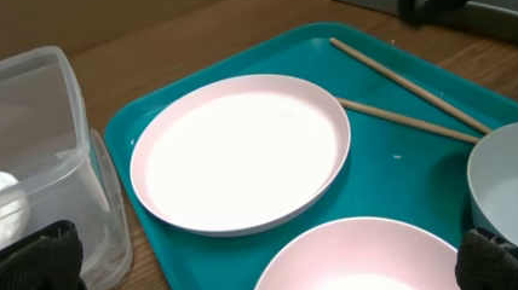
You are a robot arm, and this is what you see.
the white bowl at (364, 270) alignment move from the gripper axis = 6 centimetres to the right; 11 centimetres down
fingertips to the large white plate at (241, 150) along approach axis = 22 centimetres
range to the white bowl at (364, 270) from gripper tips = 16 centimetres
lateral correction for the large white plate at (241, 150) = left
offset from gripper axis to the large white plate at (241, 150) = 3 centimetres to the left; 12 centimetres down
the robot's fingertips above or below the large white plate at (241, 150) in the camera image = below
